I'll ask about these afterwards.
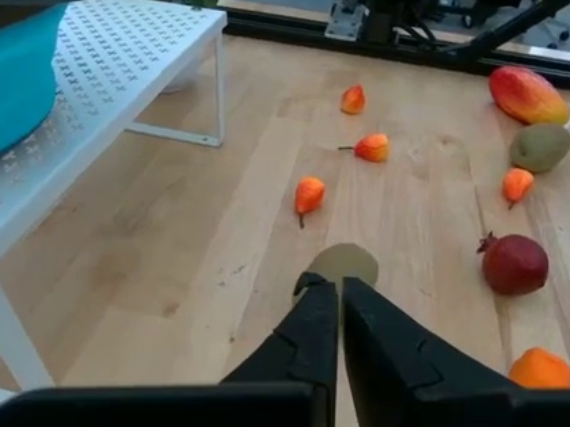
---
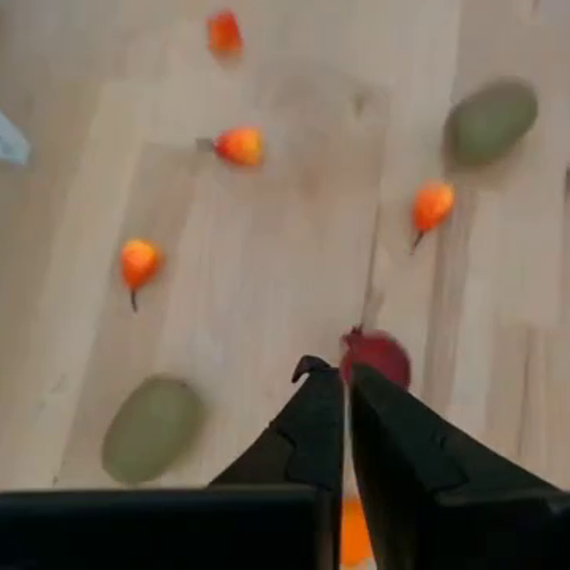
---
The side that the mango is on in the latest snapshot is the left.
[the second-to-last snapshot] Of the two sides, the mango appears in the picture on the right.
